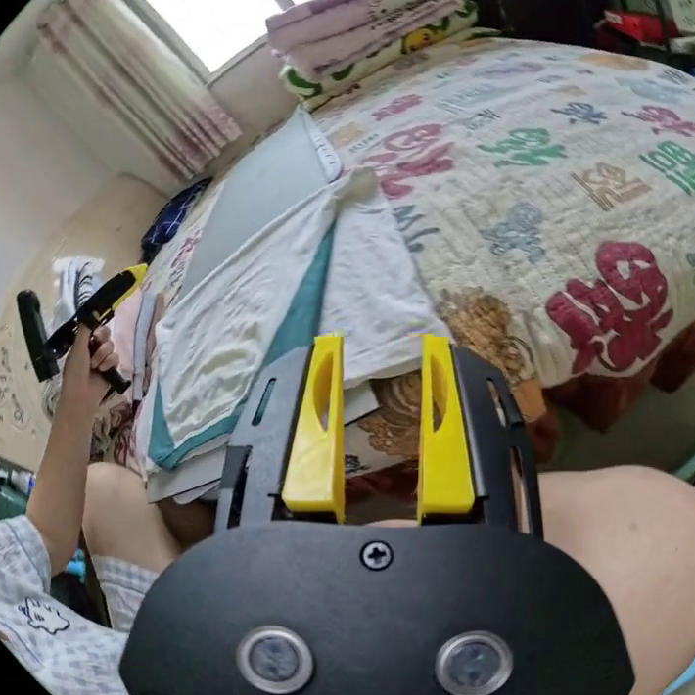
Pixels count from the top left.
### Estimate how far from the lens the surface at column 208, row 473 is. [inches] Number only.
12.4

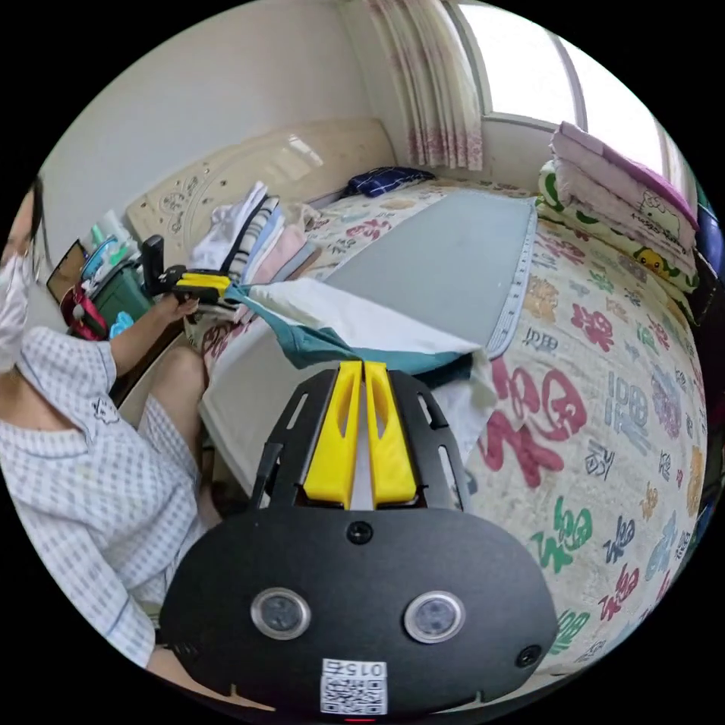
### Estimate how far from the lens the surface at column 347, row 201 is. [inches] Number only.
49.6

